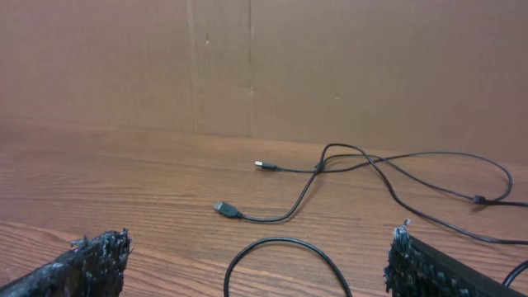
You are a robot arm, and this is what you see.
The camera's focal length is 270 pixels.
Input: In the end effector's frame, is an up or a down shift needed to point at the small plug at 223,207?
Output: Down
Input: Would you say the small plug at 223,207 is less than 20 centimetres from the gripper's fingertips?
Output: No
